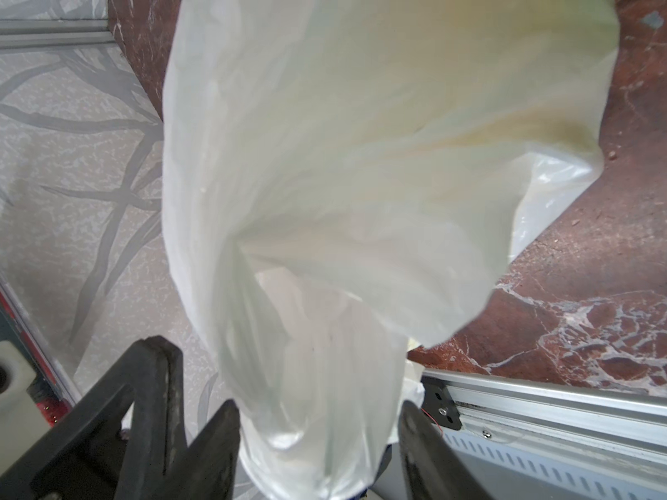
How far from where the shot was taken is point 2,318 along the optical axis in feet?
1.09

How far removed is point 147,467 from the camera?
9.8 centimetres

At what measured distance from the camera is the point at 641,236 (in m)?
0.19

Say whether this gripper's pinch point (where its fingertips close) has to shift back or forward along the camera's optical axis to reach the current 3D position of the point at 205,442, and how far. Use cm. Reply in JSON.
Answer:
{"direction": "back", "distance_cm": 2.3}

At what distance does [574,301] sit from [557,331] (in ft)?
0.11

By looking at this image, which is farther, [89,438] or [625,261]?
[625,261]

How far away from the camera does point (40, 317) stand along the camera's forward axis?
42.2cm

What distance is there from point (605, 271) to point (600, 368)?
3.31 inches

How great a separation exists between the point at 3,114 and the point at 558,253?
2.560 ft

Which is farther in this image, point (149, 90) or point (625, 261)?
point (149, 90)

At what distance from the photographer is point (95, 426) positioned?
108mm

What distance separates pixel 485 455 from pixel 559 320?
0.23 meters

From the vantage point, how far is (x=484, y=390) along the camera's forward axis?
0.33 metres

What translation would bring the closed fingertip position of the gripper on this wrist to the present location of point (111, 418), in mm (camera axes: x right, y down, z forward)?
(-90, 17, 20)

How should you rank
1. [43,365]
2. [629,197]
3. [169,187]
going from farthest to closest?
[43,365], [629,197], [169,187]

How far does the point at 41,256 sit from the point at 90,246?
66 mm

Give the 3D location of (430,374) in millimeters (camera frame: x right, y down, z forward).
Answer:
(123, 150, 370)

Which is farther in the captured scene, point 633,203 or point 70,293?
point 70,293

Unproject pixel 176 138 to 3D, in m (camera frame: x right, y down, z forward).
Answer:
(-0.048, -0.032, 0.083)

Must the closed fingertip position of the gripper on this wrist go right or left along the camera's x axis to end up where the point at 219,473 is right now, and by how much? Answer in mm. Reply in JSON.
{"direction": "left", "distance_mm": 26}

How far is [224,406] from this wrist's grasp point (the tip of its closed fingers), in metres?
0.03

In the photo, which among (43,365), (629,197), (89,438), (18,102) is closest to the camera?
(89,438)

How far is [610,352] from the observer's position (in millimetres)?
230

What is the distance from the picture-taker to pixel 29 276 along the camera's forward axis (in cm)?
42.2

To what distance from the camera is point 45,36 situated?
46.8 centimetres

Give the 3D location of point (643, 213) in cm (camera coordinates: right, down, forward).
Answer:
(18.7, -2.1, 18.3)

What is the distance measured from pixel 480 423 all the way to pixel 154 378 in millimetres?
375
